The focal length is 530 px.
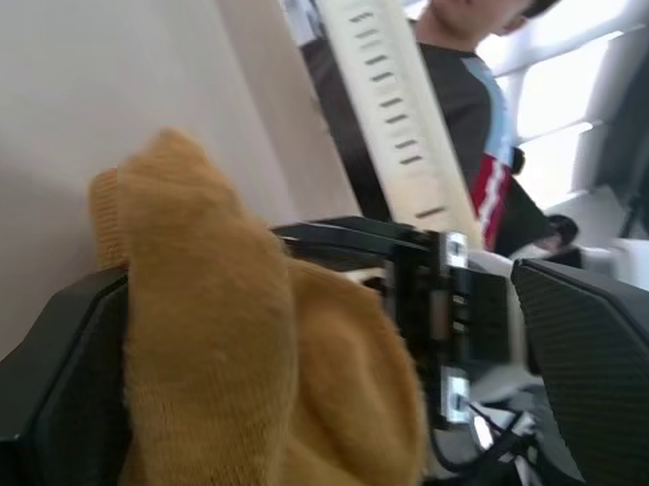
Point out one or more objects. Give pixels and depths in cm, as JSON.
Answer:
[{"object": "person", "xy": [483, 71], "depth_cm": 93.1}, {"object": "sock", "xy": [247, 365], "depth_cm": 8.1}]

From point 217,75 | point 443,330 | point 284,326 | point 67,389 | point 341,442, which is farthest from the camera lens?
point 217,75

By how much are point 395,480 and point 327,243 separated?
0.285 ft

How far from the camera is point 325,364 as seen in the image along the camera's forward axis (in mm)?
126

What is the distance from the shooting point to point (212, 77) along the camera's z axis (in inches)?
9.67

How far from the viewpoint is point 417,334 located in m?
0.209

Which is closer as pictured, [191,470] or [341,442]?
[191,470]

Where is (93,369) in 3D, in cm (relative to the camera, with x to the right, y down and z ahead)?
(-3.1, 1.7, 7.0)

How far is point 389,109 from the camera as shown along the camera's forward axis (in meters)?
0.326

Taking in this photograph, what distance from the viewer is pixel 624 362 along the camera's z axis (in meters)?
0.072

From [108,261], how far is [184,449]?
0.141 ft

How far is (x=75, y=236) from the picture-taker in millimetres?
110

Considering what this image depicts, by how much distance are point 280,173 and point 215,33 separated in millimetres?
86

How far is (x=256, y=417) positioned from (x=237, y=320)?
0.015m

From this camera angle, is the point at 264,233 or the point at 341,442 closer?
the point at 264,233

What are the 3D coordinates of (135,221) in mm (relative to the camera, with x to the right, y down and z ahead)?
(-31, -3, 85)

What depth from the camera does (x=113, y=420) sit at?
0.074 m

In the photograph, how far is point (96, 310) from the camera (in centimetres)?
7.4
